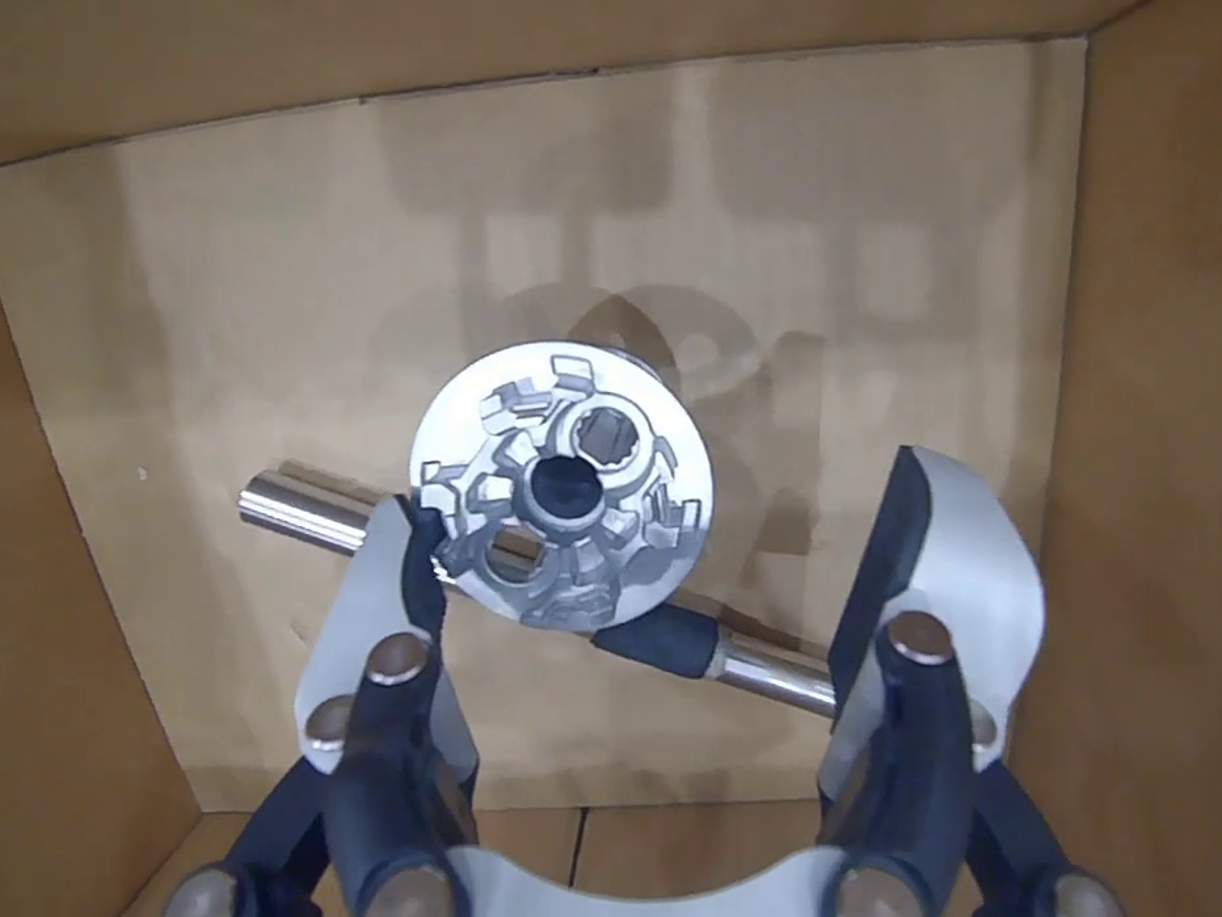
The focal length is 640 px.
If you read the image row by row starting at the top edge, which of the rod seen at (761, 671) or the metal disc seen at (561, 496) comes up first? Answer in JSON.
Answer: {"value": "the metal disc"}
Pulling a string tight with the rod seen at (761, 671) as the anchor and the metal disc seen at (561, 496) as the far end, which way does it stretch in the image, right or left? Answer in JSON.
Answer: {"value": "left"}
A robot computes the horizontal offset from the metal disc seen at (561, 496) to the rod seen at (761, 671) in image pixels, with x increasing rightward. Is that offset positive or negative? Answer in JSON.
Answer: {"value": "positive"}
